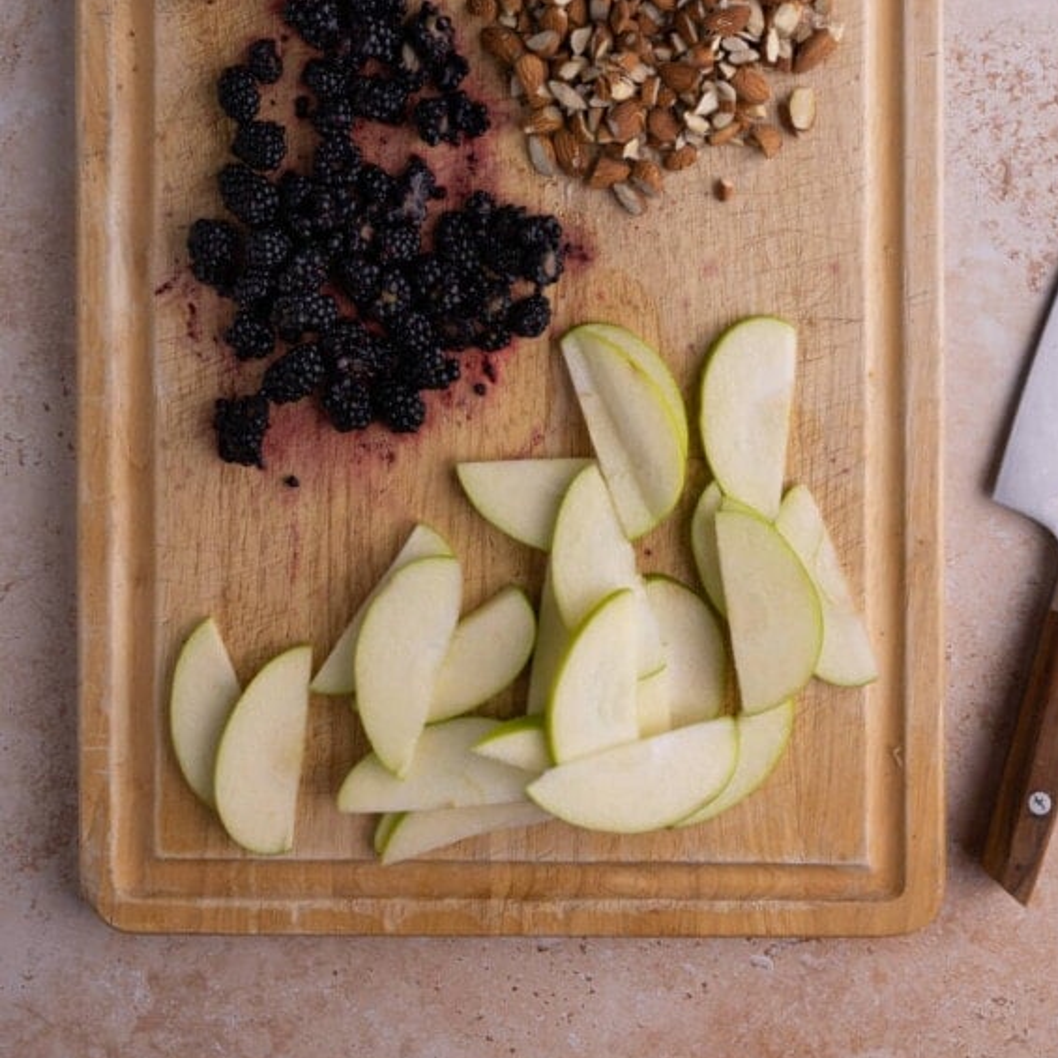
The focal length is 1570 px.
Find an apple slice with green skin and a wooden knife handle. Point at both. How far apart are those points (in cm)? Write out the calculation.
Apple slice with green skin: pixel (405, 656), depth ≈ 53.6 cm
Wooden knife handle: pixel (1043, 744), depth ≈ 54.7 cm
Offset in the image plane ≈ 22.3 cm
Depth offset = 54.7 − 53.6 = 1.1 cm
Total distance = √(offset in the image plane² + depth offset²) = √(22.3² + 1.1²) = 22.3 cm
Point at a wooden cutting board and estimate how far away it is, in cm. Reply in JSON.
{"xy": [626, 270], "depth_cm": 55.1}
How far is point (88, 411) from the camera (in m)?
0.55
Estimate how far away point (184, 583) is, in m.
0.55
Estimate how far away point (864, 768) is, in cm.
55.0
